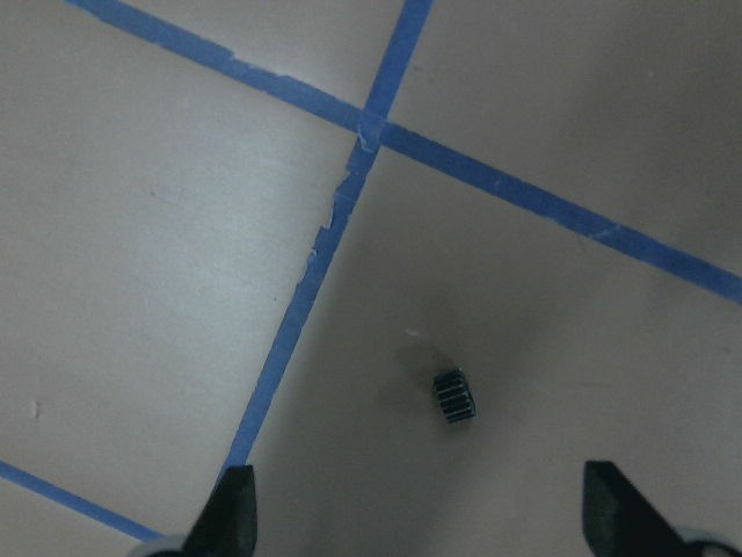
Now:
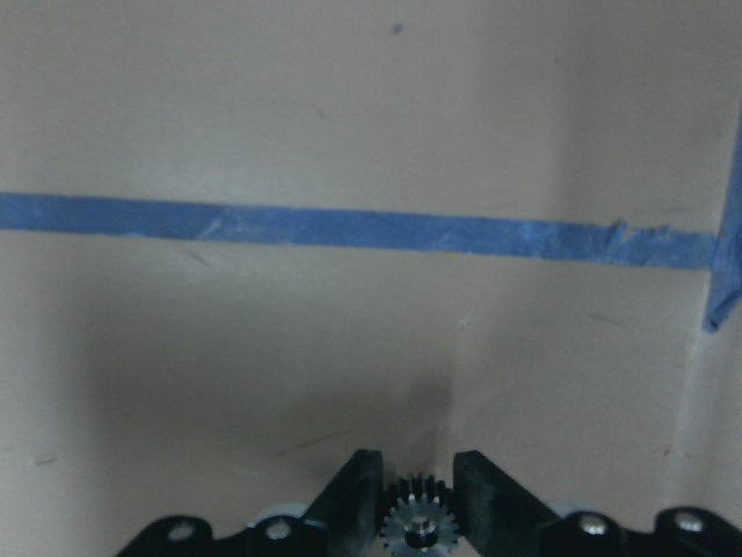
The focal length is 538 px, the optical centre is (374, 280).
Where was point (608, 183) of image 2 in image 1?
out of view
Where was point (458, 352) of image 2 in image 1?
[712, 365]
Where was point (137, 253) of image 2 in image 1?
[547, 231]
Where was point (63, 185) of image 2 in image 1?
[524, 172]
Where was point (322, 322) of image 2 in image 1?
[639, 316]
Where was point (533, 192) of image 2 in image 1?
out of view
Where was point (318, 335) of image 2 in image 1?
[631, 323]
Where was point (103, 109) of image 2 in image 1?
[575, 137]
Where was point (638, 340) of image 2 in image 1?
out of view
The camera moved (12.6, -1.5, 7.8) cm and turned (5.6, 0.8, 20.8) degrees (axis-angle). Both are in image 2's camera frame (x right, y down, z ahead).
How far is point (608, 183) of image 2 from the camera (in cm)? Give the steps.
Same point in image 1: out of view, so can't triangulate
Depth: about 14.2 cm
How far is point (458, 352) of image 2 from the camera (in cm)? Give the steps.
Same point in image 1: (712, 365)
Lens distortion: small
With the camera's turn undone = (712, 365) rotated by (-5.6, -0.8, -20.8) degrees = (722, 292)
Shift in x = 722 - 458 = 264 px
Pixels from centre = 722 - 374 = 348 px
Depth = (focal length * move right - pixels from centre * move ahead) / shift = (538 * 12.6 - 348 * 7.8) / 264 = (6778.8 - 2714.4) / 264 = 4064.4 / 264 = 15.4 cm
